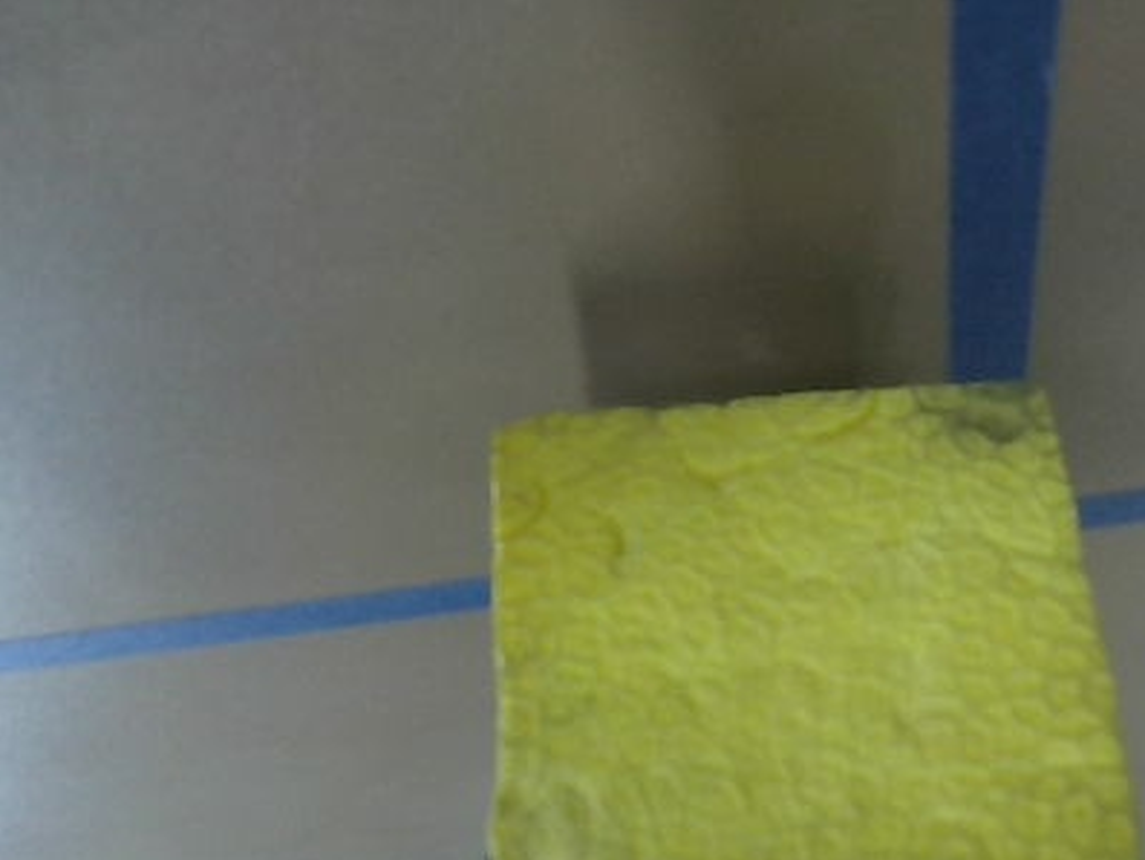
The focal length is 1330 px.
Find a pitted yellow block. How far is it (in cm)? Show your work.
Location: (806, 705)
Edges: (497, 722), (1117, 722)
Apparent size = 1117 - 497 = 620 px
Real size: about 5.9 cm
Distance from the camera = focal length * real size / apparent size = 1330 * 5.9 / 620 = 12.7 cm
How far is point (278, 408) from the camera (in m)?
0.180
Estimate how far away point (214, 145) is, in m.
0.141
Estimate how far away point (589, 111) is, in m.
0.140
